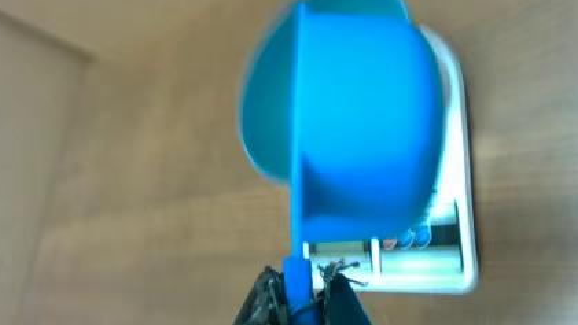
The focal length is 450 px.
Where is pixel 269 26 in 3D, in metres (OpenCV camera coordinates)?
(-0.024, -0.179, 0.577)

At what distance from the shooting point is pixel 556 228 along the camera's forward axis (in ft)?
0.931

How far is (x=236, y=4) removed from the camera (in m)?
0.651

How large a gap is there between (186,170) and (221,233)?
0.129m

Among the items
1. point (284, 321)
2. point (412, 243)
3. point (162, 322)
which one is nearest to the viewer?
point (284, 321)

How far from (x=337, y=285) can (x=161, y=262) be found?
1.775 feet

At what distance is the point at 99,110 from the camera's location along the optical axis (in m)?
0.894

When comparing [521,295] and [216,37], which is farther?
[216,37]

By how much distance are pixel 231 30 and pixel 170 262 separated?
0.328 m

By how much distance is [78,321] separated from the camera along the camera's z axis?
0.692 metres

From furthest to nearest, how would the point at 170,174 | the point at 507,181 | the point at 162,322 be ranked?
the point at 170,174, the point at 162,322, the point at 507,181

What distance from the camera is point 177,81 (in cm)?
70.3

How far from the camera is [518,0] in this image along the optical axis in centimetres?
34.4

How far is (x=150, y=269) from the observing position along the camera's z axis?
1.967 feet

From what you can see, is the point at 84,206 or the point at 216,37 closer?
the point at 216,37

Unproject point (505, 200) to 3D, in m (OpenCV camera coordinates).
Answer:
(0.155, 0.027, 0.311)

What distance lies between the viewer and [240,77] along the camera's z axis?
0.588 m

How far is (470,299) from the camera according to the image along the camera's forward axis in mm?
310

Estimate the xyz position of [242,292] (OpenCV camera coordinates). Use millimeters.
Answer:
(-47, 133, 469)

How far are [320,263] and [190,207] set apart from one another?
245 millimetres

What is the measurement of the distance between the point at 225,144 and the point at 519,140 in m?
0.352

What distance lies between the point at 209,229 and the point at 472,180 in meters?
0.318

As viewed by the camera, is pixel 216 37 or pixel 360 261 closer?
pixel 360 261
